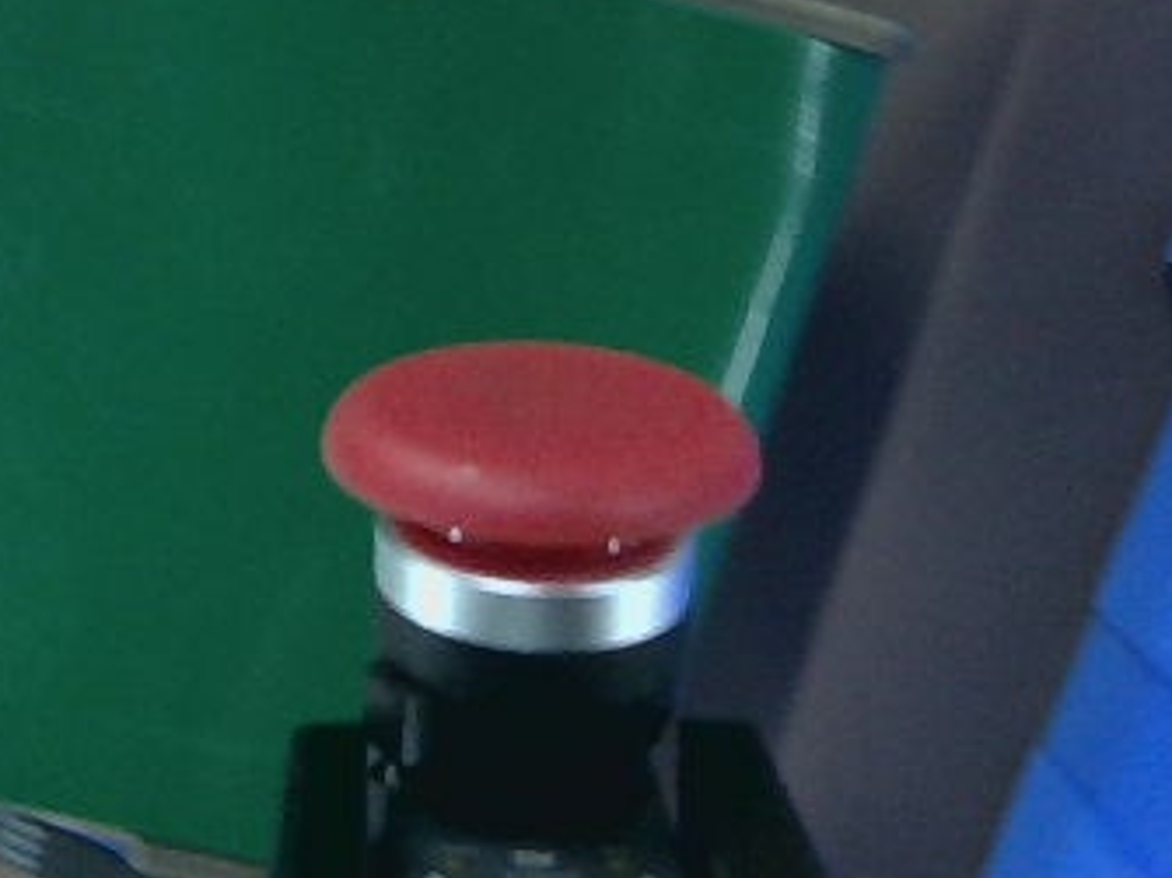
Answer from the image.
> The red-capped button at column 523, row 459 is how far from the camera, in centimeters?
14.1
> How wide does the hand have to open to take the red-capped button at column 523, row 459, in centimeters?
3.9
